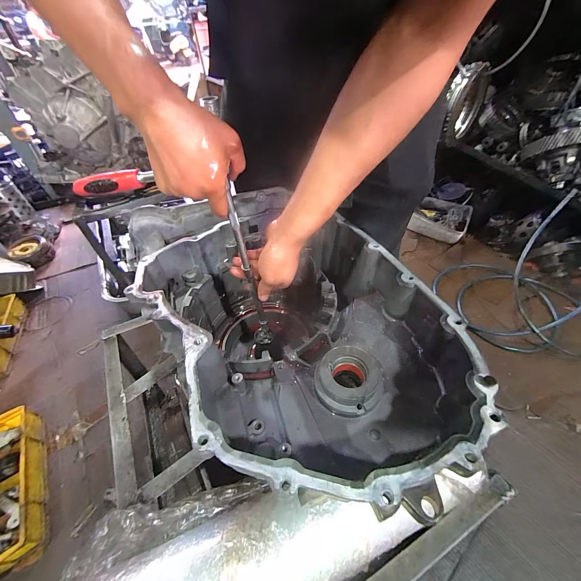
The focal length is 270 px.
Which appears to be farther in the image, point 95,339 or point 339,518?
point 95,339

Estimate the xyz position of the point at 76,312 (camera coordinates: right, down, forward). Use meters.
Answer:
(-0.878, 0.090, 1.097)

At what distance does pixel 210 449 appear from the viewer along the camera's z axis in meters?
0.228

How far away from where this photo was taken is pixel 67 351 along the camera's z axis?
3.222 feet

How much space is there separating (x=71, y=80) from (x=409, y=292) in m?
1.074

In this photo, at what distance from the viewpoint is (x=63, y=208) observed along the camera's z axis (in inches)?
63.55

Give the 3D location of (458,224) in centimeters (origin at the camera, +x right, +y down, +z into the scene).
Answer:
(79.0, -31.1, 125.5)

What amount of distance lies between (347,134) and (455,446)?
0.312 metres

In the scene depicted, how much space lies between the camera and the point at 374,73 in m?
0.265

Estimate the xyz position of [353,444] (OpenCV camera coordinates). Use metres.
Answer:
(0.068, 0.165, 0.287)

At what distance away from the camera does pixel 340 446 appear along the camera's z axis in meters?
0.288

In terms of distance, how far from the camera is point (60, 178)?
893 mm

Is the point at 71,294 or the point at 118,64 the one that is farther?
the point at 71,294

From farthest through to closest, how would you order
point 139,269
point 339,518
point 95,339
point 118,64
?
point 95,339 > point 139,269 > point 339,518 > point 118,64

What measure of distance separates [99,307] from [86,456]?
56.7 cm

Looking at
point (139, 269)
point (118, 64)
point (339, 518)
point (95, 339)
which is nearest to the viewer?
point (118, 64)

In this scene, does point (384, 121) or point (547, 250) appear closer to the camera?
point (384, 121)

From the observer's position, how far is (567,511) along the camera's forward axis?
650mm

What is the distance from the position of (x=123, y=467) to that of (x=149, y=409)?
281 millimetres

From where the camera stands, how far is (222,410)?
325 millimetres

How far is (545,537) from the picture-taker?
24.19 inches

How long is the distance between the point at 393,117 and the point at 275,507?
0.456 m

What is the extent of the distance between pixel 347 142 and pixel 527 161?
1139 millimetres
